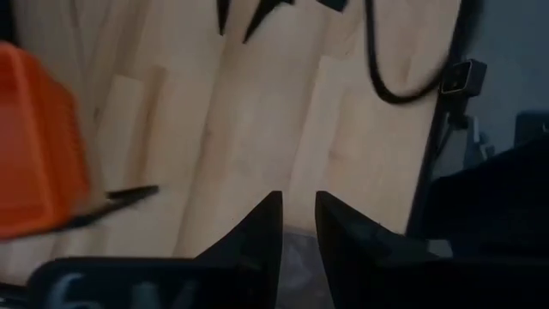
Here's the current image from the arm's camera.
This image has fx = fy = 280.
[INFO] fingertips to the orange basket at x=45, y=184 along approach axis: 6.0 centimetres.
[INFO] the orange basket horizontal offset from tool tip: 15.6 centimetres left.
